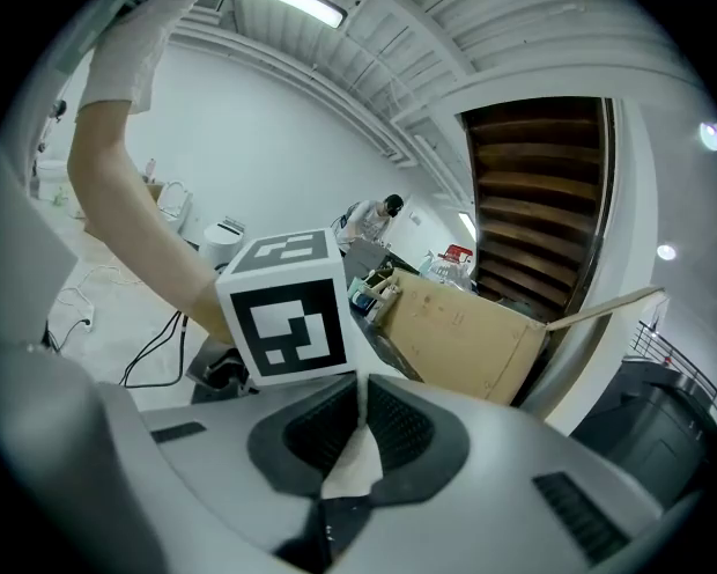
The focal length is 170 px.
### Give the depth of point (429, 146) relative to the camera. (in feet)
5.6

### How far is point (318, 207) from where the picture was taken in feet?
7.6

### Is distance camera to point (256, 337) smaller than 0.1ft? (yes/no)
no

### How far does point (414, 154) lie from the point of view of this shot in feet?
6.7

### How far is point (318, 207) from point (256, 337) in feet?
8.4

